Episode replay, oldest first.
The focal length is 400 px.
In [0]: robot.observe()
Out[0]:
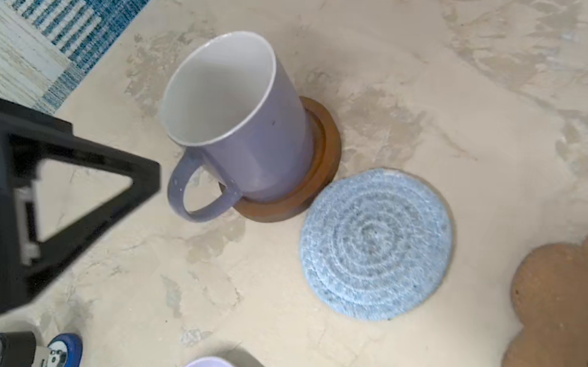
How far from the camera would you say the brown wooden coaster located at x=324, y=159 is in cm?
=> The brown wooden coaster located at x=324, y=159 sits about 31.9 centimeters away.
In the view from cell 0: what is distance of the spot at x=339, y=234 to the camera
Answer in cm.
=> Looks like 29.0 centimeters.
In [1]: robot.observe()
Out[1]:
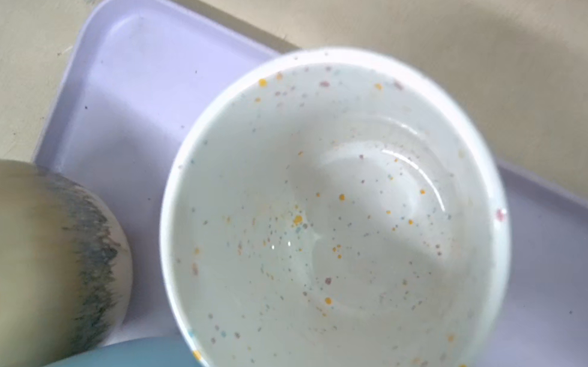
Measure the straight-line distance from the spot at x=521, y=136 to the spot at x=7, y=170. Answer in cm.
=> ~21.8 centimeters
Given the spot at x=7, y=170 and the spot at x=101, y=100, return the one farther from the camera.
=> Looks like the spot at x=101, y=100.
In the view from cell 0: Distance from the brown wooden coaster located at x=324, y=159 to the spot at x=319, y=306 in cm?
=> I get 10.6 centimeters.
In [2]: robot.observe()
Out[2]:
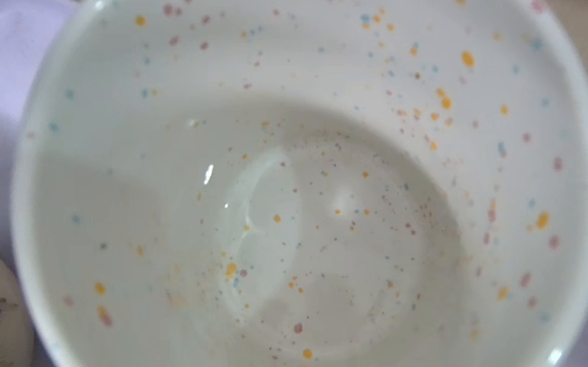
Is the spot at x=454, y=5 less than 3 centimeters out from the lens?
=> nope
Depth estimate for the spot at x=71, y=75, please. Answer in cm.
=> The spot at x=71, y=75 sits about 7.2 centimeters away.
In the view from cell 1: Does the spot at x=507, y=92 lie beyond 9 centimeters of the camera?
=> yep
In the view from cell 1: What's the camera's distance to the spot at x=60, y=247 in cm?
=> I'd estimate 16.6 centimeters.
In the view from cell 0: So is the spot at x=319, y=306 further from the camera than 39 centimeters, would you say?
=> nope
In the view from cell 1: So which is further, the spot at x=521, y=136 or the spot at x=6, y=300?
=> The spot at x=521, y=136 is further.
